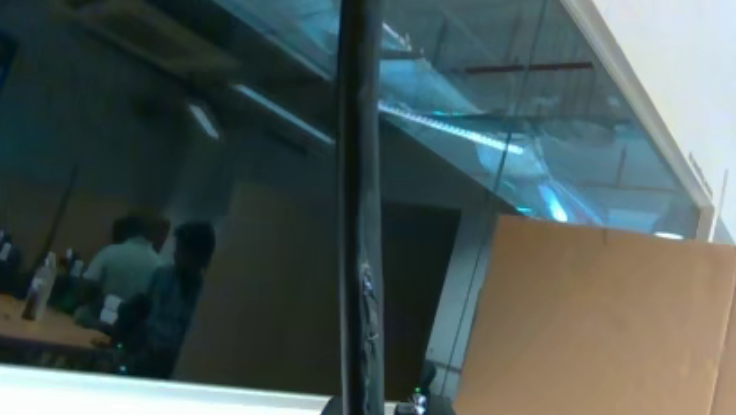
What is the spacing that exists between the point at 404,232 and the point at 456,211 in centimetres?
14.9

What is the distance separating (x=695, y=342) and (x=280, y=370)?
0.615m

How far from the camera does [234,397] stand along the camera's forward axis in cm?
73.2

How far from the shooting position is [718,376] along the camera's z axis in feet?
2.691

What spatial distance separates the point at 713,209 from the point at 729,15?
2.634 ft

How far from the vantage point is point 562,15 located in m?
1.345

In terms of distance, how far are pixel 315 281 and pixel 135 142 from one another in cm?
32.6

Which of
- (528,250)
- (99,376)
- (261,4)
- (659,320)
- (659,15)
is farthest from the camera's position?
(659,15)

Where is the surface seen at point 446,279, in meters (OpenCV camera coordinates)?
(0.150, 0.137, 1.106)

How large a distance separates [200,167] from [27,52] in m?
0.209

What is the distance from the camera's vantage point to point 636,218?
2263mm

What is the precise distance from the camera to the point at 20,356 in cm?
56.2

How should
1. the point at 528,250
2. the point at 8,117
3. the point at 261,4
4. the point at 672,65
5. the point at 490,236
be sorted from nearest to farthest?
the point at 8,117, the point at 261,4, the point at 528,250, the point at 490,236, the point at 672,65

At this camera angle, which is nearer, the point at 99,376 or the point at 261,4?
the point at 99,376

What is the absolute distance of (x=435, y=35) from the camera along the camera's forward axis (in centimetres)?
133.1

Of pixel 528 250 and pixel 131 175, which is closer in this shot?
pixel 131 175

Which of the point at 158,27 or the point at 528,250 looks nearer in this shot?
the point at 158,27

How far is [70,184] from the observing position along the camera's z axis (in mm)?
588

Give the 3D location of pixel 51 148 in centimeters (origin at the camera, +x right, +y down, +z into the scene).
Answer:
(-30.4, -5.7, 57.2)

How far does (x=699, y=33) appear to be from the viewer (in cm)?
196.0

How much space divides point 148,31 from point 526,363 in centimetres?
77.4

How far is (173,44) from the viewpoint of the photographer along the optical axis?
0.656 m

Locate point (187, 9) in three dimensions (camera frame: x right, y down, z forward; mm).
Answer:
(-200, -220, 663)
